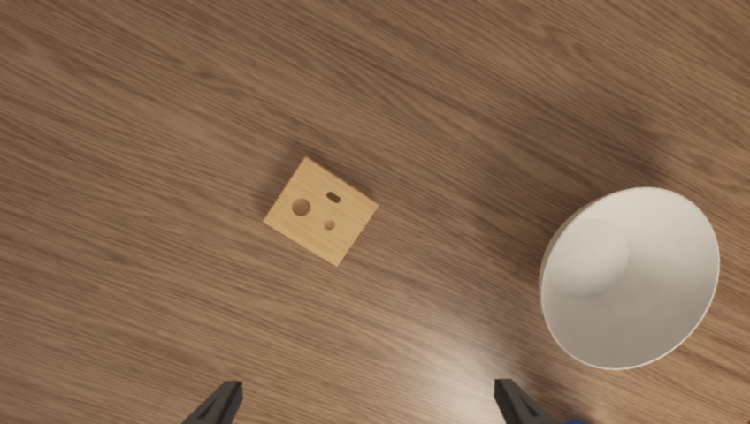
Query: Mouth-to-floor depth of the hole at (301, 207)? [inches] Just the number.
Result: 0.4
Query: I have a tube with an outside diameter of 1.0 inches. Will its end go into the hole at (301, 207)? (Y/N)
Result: N
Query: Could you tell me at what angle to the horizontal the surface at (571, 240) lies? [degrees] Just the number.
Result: 0
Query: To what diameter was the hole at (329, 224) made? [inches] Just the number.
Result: 0.4
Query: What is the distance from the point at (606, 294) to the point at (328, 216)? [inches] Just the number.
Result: 11.6
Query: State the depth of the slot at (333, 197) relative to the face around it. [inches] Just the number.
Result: 0.5
